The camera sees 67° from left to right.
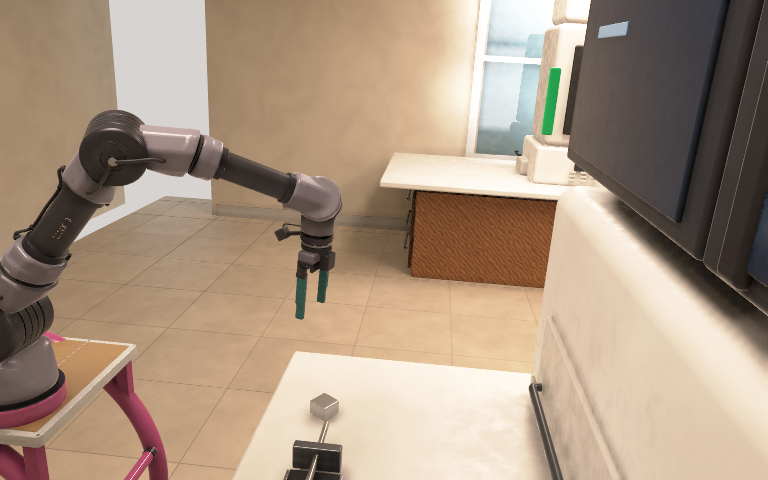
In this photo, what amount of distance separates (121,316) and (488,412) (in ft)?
9.844

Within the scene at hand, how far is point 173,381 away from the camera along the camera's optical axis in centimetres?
311.5

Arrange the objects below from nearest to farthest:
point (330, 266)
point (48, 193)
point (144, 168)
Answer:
point (144, 168) → point (330, 266) → point (48, 193)

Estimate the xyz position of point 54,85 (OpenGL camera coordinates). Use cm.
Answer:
(-287.5, 134.8, -508.3)

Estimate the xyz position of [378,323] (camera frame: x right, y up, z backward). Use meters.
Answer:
(-0.037, -0.563, -3.924)

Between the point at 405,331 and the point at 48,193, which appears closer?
the point at 405,331

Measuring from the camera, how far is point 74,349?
55.92 inches

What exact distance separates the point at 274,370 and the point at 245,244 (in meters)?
2.262

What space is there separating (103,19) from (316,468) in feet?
19.069

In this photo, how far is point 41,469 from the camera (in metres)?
1.146

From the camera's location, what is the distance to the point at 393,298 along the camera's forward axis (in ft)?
14.242

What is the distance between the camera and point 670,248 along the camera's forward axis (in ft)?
3.209

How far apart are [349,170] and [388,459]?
4.724 m

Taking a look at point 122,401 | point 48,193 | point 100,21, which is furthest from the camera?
point 100,21

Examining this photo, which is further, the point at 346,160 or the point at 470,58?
the point at 346,160

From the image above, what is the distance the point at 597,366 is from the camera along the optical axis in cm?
103.1

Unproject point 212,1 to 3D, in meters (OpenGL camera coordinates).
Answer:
(-1.634, 2.272, -5.549)

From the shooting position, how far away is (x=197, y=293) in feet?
13.868

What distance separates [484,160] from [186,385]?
11.444 feet

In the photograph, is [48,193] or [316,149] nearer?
[48,193]

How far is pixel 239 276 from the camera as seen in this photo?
180.46 inches

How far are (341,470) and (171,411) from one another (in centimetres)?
183.7

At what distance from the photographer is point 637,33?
909 mm
